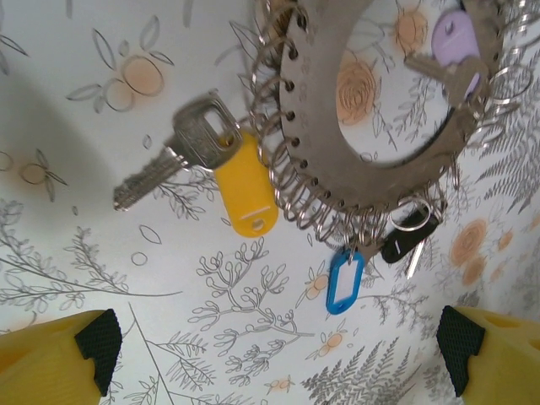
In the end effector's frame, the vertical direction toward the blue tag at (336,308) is down.
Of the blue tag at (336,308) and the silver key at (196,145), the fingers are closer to the silver key.
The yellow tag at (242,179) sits 0.135 m from the camera.
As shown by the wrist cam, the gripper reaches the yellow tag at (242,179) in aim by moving up.
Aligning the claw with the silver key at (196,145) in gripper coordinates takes 0.030 m left and 0.038 m up.
